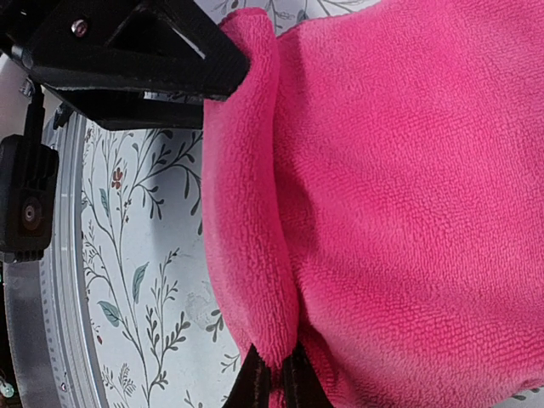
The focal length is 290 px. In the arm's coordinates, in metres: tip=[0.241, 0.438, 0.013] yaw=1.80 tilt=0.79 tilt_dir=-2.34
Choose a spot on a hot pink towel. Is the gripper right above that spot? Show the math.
Hot pink towel: pixel (372, 180)
Going straight down, the gripper lands at: (281, 347)
Gap right in the picture ≈ 0.036 m
Gap up in the picture ≈ 0.055 m
Picture right, in the arm's axes = (cos(yaw), sin(yaw)) = (cos(1.80), sin(1.80)) = (-0.227, 0.974)
Picture up, in the arm's axes = (-sin(yaw), cos(yaw)) = (-0.974, -0.227)
Move = gap right · picture right + gap up · picture up = 0.036 · (-0.227, 0.974) + 0.055 · (-0.974, -0.227) = (-0.062, 0.023) m
Target = tip + move = (0.241, 0.438) + (-0.062, 0.023) = (0.179, 0.461) m
Length of the move = √((-0.062)² + 0.023²) = 0.066 m
Lined up (within 0.02 m)? 0.066 ≥ 0.02, so no
